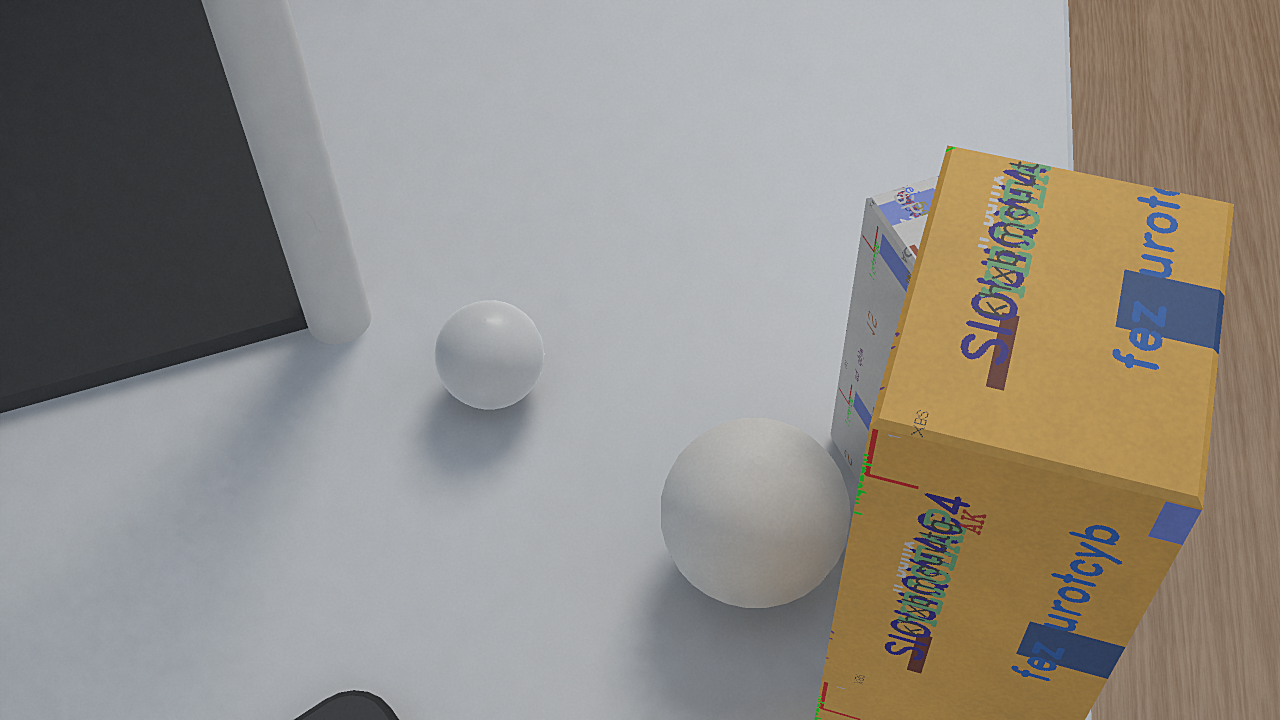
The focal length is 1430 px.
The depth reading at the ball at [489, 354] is 34.8 centimetres.
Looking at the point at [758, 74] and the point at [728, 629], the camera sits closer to the point at [728, 629].
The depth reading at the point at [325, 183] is 34.1 centimetres.
